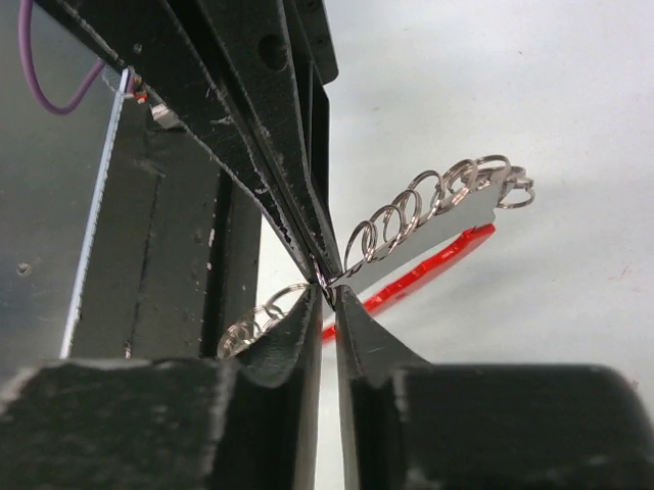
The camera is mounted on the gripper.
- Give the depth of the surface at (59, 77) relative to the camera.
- 0.435 m
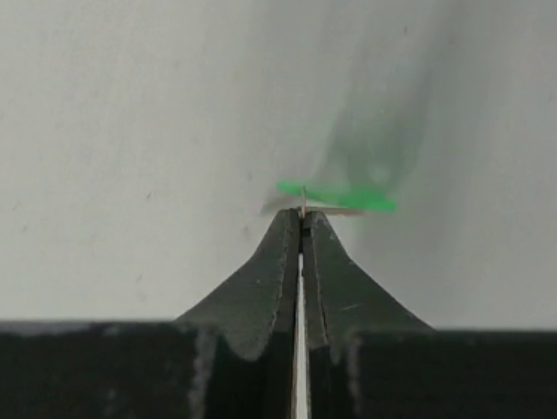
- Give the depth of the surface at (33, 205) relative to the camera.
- 0.236 m
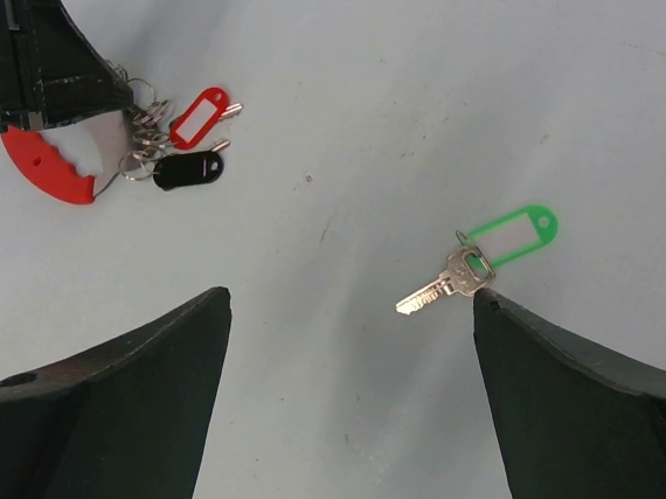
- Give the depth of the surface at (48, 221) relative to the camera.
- 0.323 m
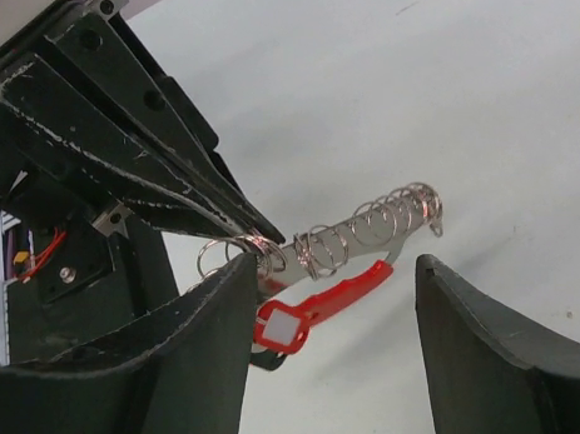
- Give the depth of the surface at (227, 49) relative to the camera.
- 0.550 m
